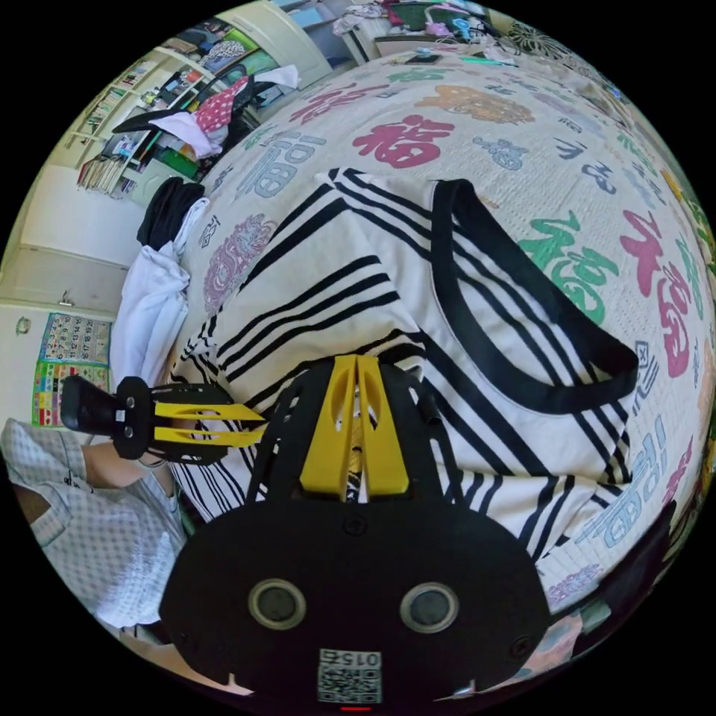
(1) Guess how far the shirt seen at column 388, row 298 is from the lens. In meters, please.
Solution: roughly 0.151 meters
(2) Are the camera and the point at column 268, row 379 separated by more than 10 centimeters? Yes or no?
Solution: yes
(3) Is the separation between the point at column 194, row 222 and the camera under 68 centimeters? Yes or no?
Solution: yes
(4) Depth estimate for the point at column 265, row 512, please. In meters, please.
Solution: roughly 0.046 meters
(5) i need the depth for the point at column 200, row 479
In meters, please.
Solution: roughly 0.256 meters
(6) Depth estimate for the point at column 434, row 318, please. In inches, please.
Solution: roughly 5.8 inches
